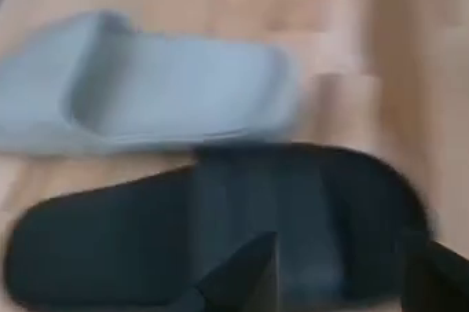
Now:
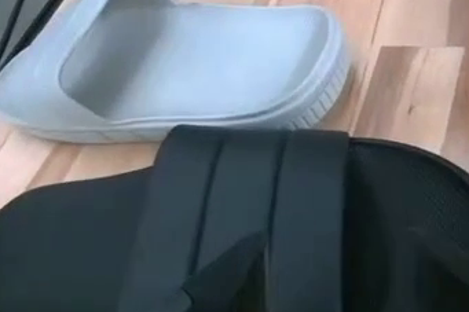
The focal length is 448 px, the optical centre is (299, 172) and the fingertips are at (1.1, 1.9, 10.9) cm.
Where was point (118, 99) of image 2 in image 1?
[104, 118]
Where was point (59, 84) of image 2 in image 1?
[60, 107]
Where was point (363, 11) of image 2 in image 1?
[298, 44]
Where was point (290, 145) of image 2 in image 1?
[284, 157]
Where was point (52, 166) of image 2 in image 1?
[31, 179]
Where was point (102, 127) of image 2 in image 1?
[91, 143]
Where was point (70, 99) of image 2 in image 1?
[66, 119]
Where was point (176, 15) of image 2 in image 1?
[140, 44]
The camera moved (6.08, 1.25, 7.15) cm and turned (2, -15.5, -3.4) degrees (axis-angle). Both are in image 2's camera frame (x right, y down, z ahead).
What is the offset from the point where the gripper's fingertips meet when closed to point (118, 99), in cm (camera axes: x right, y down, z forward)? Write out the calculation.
Same point in image 1: (104, 118)
Lens distortion: small
Without the rotation = (104, 118) rotated by (-2, 15.5, 3.4) degrees = (239, 130)
Shift in x = 239 − 118 = 121 px
Pixels from centre = 239 − 299 = -60 px
Depth = (focal length × move right − pixels from centre × move ahead) / shift = (448 × 6.08 − (-60) × 7.15) / 121 = (2723.84 − (-429)) / 121 = 3152.84 / 121 = 26.1 cm
Right of the camera = (x − centre x) × depth / focal length = (118 − 299) × 26.1 / 448 = -10.5 cm
Down from the camera = (y − centre y) × depth / focal length = (99 − 172) × 26.1 / 448 = -4.3 cm
Offset = (right, down, depth) − fingertips = (-10.5, -4.3, 26.1) − (1.1, 1.9, 10.9) = (-11.6, -6.2, 15.2) cm
Would closing now pinch that exact spot? no
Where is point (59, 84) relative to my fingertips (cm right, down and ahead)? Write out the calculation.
Same point in image 1: (60, 107)
Lens distortion: small
Without the rotation = (60, 107) rotated by (-2, 15.5, 3.4) degrees = (203, 119)
Shift in x = 203 − 59 = 144 px
Pixels from centre = 203 − 299 = -96 px
Depth = (focal length × move right − pixels from centre × move ahead) / shift = (448 × 6.08 − (-96) × 7.15) / 144 = (2723.84 − (-686.4)) / 144 = 3410.24 / 144 = 23.7 cm
Right of the camera = (x − centre x) × depth / focal length = (59 − 299) × 23.7 / 448 = -12.7 cm
Down from the camera = (y − centre y) × depth / focal length = (84 − 172) × 23.7 / 448 = -4.7 cm
Offset = (right, down, depth) − fingertips = (-12.7, -4.7, 23.7) − (1.1, 1.9, 10.9) = (-13.8, -6.6, 12.8) cm
Would closing now pinch that exact spot? no
